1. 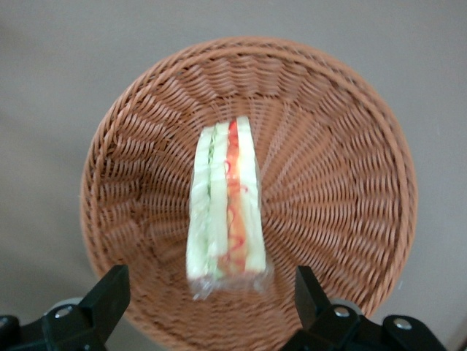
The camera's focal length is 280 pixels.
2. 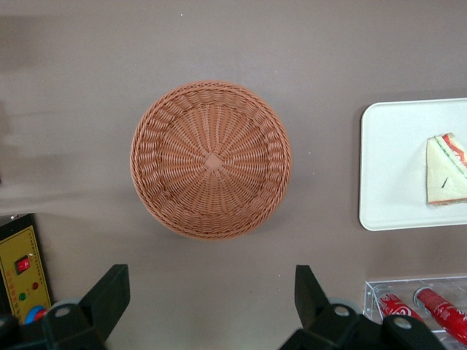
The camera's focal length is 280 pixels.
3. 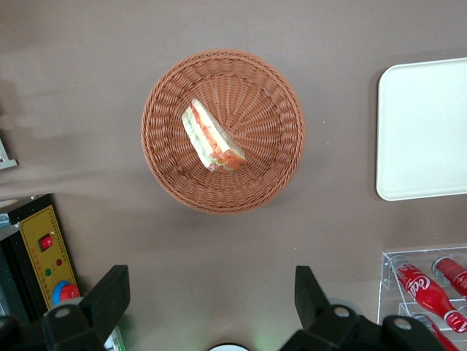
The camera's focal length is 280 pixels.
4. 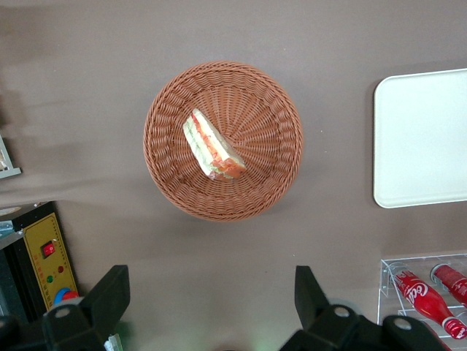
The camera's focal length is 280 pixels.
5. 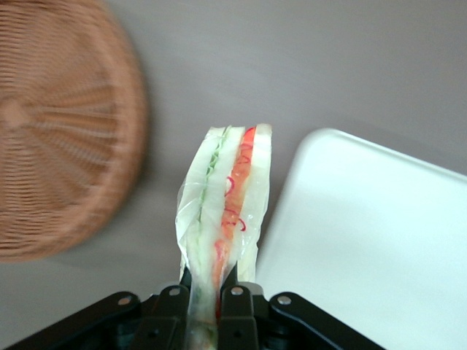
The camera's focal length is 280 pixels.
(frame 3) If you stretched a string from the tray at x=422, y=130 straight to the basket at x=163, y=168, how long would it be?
Around 20.2 in, point to point.

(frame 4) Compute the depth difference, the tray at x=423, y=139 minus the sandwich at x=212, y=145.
About 3.9 in further away.

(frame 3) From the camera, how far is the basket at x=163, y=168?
Approximately 21.2 in.

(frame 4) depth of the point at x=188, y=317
That's 26.2 in.

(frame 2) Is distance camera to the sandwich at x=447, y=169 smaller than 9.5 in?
No.

